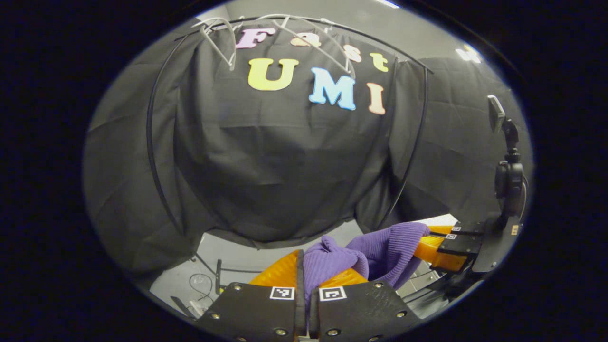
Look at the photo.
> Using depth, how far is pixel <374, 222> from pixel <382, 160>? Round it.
54 cm
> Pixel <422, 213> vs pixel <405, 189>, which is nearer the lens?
Pixel <422, 213>
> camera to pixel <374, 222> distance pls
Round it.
102 cm
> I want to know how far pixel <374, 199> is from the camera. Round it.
95 cm
